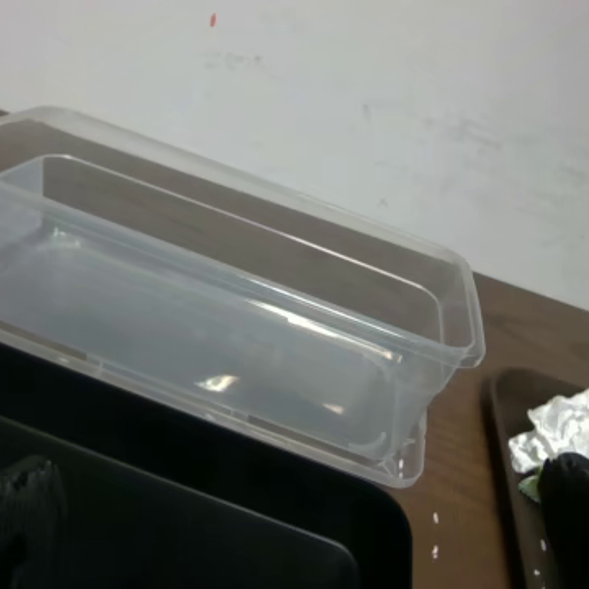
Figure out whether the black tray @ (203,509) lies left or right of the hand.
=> Left, that's it.
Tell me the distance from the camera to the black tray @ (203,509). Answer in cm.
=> That's 26.9 cm.
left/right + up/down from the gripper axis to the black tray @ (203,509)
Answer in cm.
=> Move 4.8 cm to the left and 14.4 cm down.
